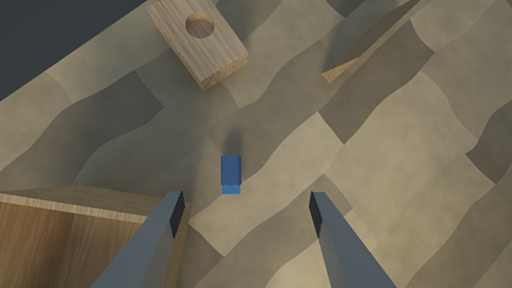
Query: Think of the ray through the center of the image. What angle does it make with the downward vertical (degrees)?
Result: 9
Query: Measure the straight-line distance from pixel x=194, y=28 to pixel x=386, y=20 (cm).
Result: 22.8
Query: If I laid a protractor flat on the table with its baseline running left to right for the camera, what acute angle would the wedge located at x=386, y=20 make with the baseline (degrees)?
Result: 43
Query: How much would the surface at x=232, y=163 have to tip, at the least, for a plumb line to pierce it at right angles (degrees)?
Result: 2
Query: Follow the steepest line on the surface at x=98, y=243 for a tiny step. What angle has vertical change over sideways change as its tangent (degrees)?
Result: 0
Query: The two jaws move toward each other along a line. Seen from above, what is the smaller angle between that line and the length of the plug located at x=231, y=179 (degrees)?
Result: 88
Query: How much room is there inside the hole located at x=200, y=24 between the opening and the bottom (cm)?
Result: 1.3
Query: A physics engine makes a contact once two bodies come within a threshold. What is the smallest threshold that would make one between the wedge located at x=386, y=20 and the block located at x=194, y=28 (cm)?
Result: 9.5
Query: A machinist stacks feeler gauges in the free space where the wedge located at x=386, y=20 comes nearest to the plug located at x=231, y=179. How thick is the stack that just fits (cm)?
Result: 14.5
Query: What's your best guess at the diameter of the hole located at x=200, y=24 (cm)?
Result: 3.1
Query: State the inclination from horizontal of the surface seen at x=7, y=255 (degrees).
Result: 90
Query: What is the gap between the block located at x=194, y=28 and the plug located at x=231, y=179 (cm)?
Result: 7.9
